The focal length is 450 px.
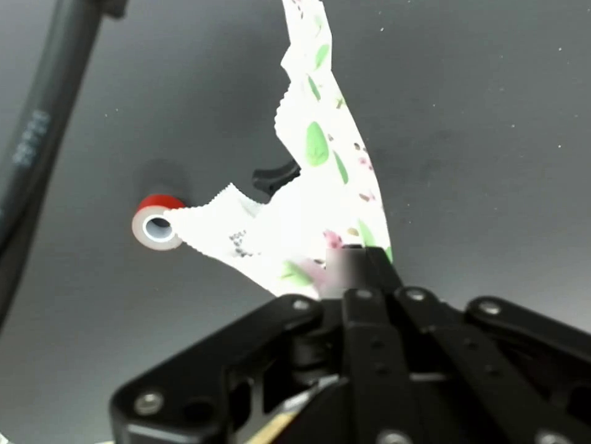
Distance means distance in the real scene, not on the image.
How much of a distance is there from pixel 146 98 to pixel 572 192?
1.442 ft

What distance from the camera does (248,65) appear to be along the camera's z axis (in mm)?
391

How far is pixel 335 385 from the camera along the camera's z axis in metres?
0.096

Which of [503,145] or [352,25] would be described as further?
[503,145]

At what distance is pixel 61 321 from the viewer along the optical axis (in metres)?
0.534

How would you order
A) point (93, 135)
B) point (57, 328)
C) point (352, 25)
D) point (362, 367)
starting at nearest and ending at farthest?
point (362, 367) < point (352, 25) < point (93, 135) < point (57, 328)

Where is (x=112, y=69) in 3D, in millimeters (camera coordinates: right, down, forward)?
(-157, -131, 385)

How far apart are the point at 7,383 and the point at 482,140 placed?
25.55 inches

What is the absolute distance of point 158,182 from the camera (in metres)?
0.444

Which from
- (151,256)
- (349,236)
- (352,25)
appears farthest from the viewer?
(151,256)

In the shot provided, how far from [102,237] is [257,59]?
0.813 feet

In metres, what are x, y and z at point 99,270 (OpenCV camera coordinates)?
(-0.219, 0.054, 0.498)

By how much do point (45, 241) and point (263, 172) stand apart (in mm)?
245

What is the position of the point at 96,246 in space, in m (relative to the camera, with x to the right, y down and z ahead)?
(-0.214, 0.027, 0.481)

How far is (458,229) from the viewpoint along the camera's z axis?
49.9 cm

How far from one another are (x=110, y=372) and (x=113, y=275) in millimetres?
165

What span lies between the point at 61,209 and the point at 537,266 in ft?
1.738

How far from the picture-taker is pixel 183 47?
0.379 metres

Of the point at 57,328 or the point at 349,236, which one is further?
the point at 57,328

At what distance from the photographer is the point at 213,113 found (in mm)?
411

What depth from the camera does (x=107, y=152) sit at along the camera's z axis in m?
0.424

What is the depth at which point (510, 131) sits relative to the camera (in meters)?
0.441
